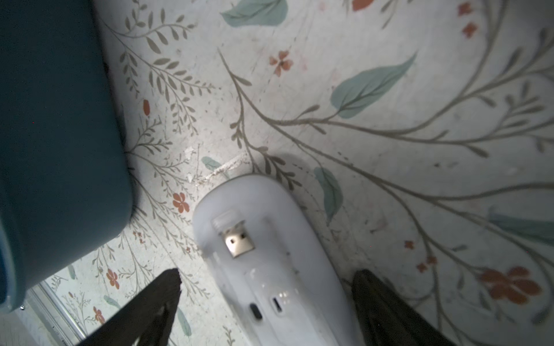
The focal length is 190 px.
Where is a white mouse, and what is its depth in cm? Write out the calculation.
Pixel: (264, 255)
Edges: (225, 298), (322, 248)
Span in pixels = sqrt((322 - 225)**2 + (298 - 248)**2) = 109 px
Actual span ~ 5.4 cm
Depth = focal length * actual span / span in pixels = 190 * 5.4 / 109 = 9.4 cm
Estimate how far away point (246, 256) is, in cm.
9.0
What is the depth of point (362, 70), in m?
0.079
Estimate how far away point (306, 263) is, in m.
0.086
